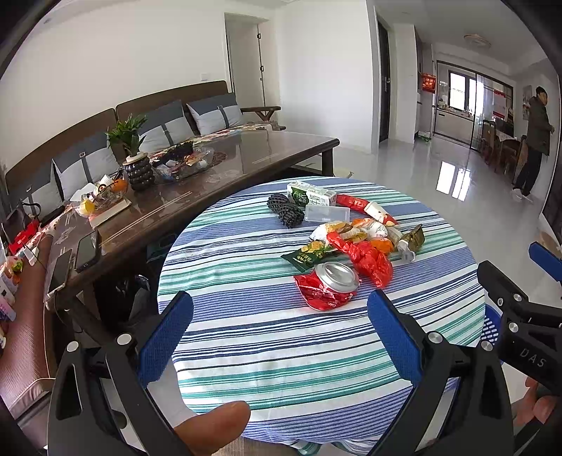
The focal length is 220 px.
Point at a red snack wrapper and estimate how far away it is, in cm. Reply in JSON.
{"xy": [369, 262], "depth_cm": 31.6}
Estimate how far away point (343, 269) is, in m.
0.290
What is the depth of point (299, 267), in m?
0.347
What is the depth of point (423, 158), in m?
2.434
